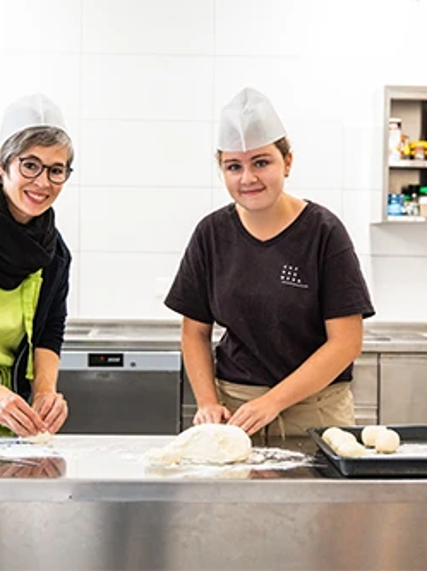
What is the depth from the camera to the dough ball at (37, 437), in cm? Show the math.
Edge pixels: (24, 440), (53, 434)
Actual span across the view ≈ 6.4 cm
Span in pixels = √((53 - 24)² + (440 - 434)²) = 30 px
Focal length ≈ 990 px
Depth = focal length · actual span / span in pixels = 990 · 6.4 / 30 = 211.2 cm
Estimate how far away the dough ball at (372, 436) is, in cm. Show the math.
Edge pixels: (362, 429), (386, 429)
Actual span across the view ≈ 4.8 cm
Span in pixels = 386 - 362 = 24 px
Depth = focal length · actual span / span in pixels = 990 · 4.8 / 24 = 198.0 cm
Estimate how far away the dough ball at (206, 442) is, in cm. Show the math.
Edge pixels: (149, 451), (251, 448)
Actual span across the view ≈ 20.0 cm
Span in pixels = √((251 - 149)² + (451 - 448)²) = 102 px
Depth = focal length · actual span / span in pixels = 990 · 20.0 / 102 = 194.1 cm
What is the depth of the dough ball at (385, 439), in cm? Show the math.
Edge pixels: (375, 441), (400, 441)
Actual span across the view ≈ 4.8 cm
Span in pixels = 400 - 375 = 25 px
Depth = focal length · actual span / span in pixels = 990 · 4.8 / 25 = 190.1 cm
